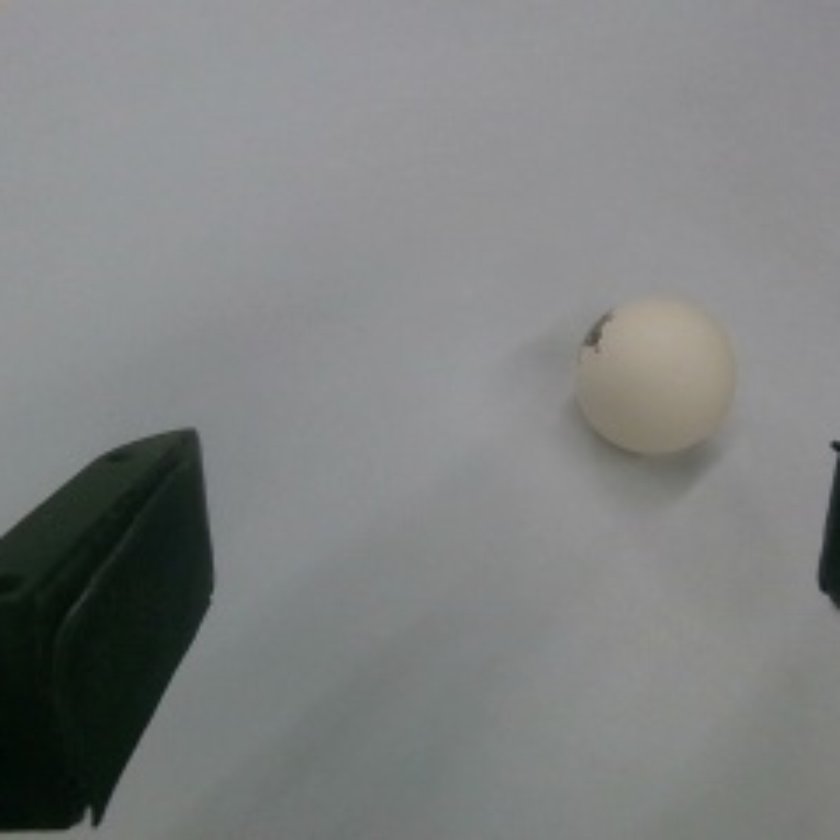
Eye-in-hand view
Prompt: Estimate the distance between the camera and the ball.
A. 113 mm B. 179 mm
Response: B

Prompt: Does the ball measure wider than 20 mm across?
A. Yes B. No
Response: A

